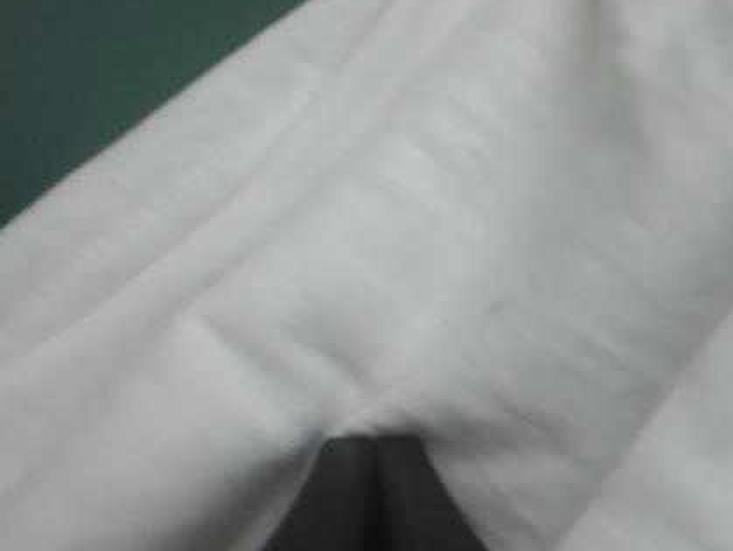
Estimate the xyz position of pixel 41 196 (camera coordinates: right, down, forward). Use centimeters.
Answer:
(-4.4, -1.1, 11.9)

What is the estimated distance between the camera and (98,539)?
0.359ft

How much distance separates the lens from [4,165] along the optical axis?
0.386 feet

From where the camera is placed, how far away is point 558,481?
0.400 feet

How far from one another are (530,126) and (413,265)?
0.026 metres

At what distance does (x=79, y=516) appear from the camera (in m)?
0.110

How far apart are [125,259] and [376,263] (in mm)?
35

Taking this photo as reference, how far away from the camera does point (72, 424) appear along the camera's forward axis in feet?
0.381

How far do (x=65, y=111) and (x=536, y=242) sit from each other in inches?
2.66

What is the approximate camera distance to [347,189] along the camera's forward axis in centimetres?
11.9

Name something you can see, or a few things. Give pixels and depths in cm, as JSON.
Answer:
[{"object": "stitched hem", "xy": [83, 254], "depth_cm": 11.9}, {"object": "white T-shirt", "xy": [518, 210], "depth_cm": 12.1}]

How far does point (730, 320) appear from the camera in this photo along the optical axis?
130 mm

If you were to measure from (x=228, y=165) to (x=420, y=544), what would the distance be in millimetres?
61

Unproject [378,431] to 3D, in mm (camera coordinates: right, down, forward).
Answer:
(2, 21, 116)

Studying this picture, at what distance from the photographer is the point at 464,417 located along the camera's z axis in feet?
0.384
